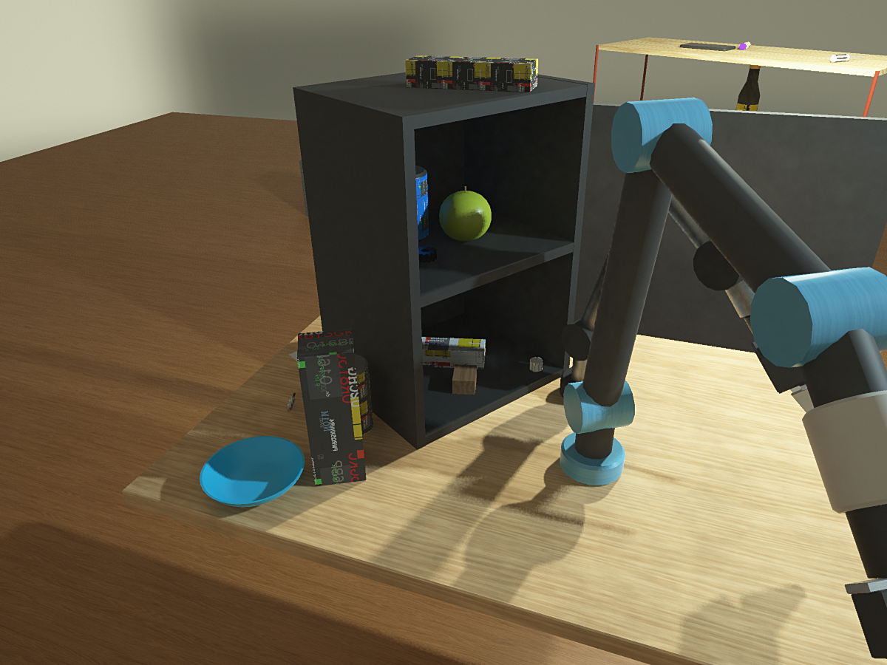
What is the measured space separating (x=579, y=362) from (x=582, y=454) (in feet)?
0.625

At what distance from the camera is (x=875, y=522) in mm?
445

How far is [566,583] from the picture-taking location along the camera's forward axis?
0.804 metres

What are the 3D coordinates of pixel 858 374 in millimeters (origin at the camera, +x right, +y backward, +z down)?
(293, -472, 29)

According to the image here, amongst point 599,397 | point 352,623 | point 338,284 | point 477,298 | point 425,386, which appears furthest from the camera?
point 352,623

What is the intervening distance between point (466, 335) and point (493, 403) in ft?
0.760

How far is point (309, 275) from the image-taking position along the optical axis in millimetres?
3231

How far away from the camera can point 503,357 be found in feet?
4.021

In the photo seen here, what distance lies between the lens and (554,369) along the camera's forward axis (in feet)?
3.891

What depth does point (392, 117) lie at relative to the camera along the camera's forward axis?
0.798m

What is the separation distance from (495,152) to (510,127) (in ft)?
0.194

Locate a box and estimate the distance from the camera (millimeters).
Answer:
(331,406), 894 millimeters

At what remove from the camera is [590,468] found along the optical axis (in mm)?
933

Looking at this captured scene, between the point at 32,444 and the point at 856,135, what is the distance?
7.859 feet

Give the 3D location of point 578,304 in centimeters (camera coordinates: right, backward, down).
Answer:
(34.8, -172.6, -7.3)

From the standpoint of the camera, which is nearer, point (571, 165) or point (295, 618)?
point (571, 165)

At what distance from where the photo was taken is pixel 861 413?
45.5 cm

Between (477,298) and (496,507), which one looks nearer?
(496,507)

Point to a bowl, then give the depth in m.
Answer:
(252, 471), 0.983 m
